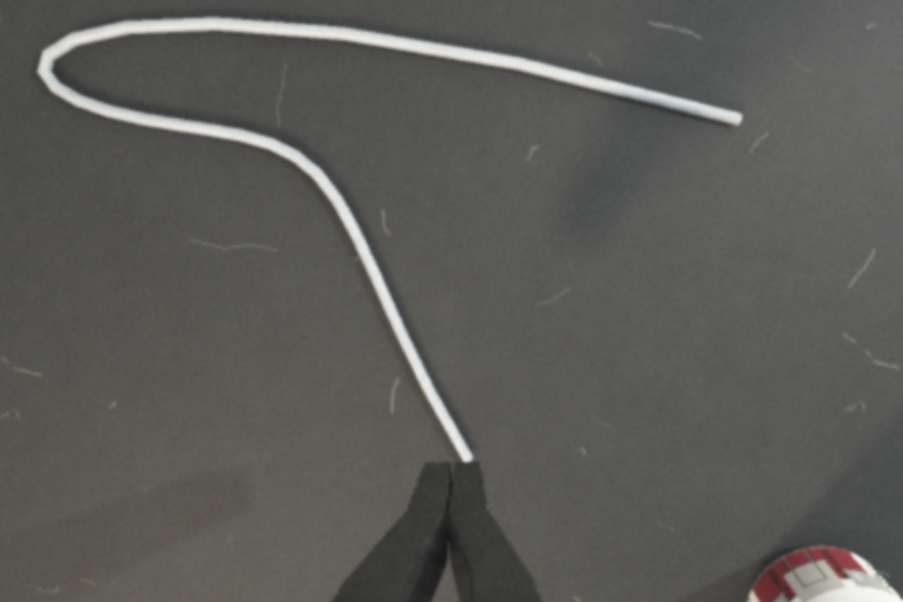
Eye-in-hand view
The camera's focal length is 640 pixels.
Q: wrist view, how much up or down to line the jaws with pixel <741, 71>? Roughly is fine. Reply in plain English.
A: Should be 0.11 m up.
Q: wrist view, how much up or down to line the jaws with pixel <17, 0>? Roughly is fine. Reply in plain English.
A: Should be 0.13 m up.
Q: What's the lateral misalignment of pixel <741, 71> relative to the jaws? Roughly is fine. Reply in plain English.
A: Roughly 0.09 m to the right for pixel <741, 71>.
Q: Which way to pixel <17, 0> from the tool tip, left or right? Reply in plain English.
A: Hmm, left.
